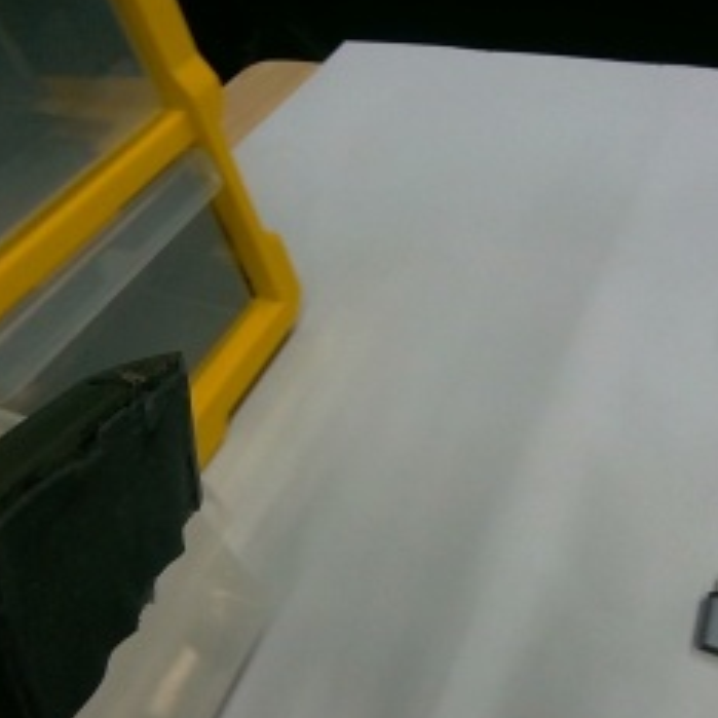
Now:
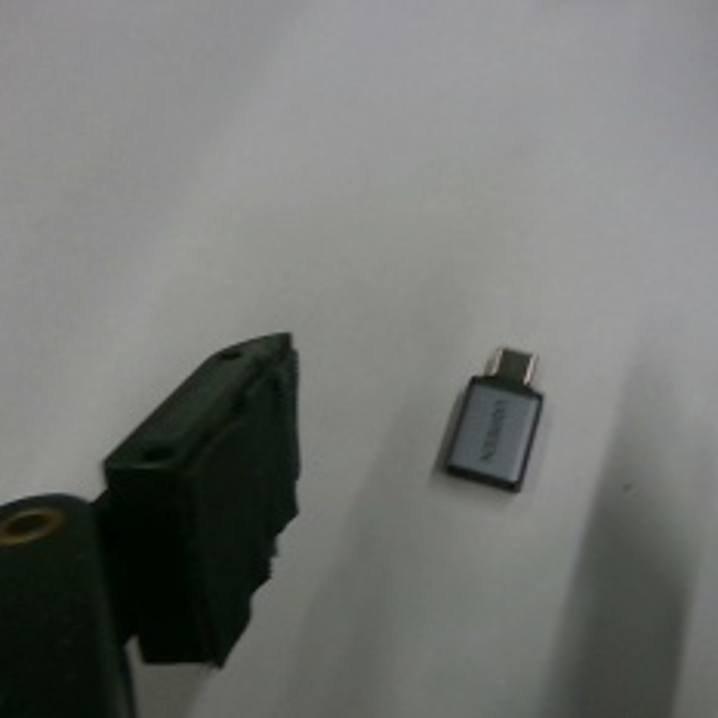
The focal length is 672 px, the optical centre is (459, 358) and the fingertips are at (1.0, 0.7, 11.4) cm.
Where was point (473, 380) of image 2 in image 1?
[710, 594]
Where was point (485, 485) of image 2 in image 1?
out of view
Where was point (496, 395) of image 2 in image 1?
out of view
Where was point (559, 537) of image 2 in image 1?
out of view
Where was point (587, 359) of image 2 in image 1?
out of view
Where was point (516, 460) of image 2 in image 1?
out of view
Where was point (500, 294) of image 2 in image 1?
[716, 539]
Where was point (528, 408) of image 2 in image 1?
out of view
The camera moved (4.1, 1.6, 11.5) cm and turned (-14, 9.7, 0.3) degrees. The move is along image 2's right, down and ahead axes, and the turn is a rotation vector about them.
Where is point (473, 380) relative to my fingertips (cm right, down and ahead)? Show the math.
Same point in image 1: (710, 594)
Lens distortion: small
Without the rotation = (710, 594) rotated by (14, -9.7, -0.3) degrees = (578, 413)
Parallax in x = 578 - 473 = 105 px
Pixels from centre = 578 - 459 = 119 px
Depth = (focal length × move right - pixels from centre × move ahead) / parallax = (672 × 4.1 - 119 × 11.5) / 105 = (2755.2 - 1368.5) / 105 = 1386.7 / 105 = 13.2 cm
Right of the camera = (x - centre x) × depth / focal length = (473 - 459) × 13.2 / 672 = 0.3 cm
Down from the camera = (y - centre y) × depth / focal length = (380 - 358) × 13.2 / 672 = 0.4 cm
Offset = (right, down, depth) - fingertips = (0.3, 0.4, 13.2) - (1.0, 0.7, 11.4) = (-0.7, -0.3, 1.8) cm
Would closing now pinch that exact spot? no
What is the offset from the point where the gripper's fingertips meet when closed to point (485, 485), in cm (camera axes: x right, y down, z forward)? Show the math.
Same point in image 1: out of view, so can't triangulate
Depth by eye ≈ 12.3 cm
Right of the camera = (x - centre x) × depth / focal length = (485 - 459) × 12.3 / 672 = 0.5 cm
Down from the camera = (y - centre y) × depth / focal length = (485 - 358) × 12.3 / 672 = 2.3 cm
Offset = (right, down, depth) - fingertips = (0.5, 2.3, 12.3) - (1.0, 0.7, 11.4) = (-0.5, 1.6, 0.9) cm
Would closing now pinch that exact spot? maybe
